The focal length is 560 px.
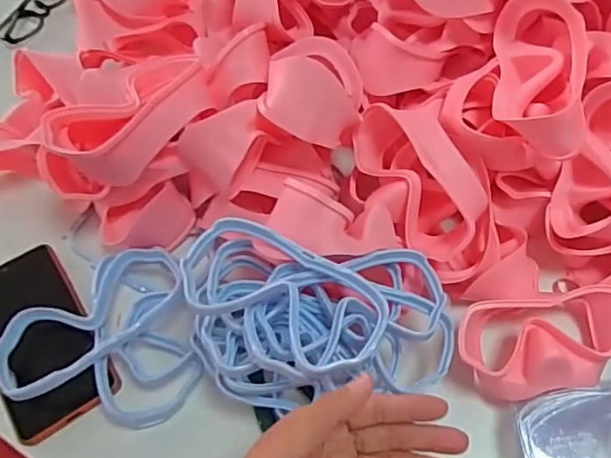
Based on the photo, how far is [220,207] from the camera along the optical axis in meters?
0.517

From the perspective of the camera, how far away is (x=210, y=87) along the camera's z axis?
0.526 metres

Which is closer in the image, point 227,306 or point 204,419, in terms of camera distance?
point 227,306

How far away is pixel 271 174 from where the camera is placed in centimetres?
51.9

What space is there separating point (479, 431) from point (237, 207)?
0.277 metres

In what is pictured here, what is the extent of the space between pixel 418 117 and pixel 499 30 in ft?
0.382

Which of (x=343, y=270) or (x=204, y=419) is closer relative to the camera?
(x=343, y=270)

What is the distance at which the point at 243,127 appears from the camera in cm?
47.7

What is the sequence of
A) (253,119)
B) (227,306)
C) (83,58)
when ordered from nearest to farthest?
(227,306) < (253,119) < (83,58)

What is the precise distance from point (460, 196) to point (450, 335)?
111 mm

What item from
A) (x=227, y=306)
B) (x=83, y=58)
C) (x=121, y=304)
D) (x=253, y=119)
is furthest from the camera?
(x=83, y=58)

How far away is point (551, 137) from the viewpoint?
41.1 cm

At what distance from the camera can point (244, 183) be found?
50.9 centimetres

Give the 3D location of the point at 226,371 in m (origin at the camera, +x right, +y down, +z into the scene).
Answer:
(-0.053, 0.101, 0.426)

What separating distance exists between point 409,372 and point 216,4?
1.338 ft

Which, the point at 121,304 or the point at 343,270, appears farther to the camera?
the point at 121,304

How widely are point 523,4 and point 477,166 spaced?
0.144 m

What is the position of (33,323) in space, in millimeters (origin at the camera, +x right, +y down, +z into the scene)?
(-218, 76, 517)

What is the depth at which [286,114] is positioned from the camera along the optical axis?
0.457 metres

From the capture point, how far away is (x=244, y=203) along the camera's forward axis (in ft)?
1.677

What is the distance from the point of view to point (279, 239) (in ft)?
1.382

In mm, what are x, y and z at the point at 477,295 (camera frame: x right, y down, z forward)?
(151, 58, 470)

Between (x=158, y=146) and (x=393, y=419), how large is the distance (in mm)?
306
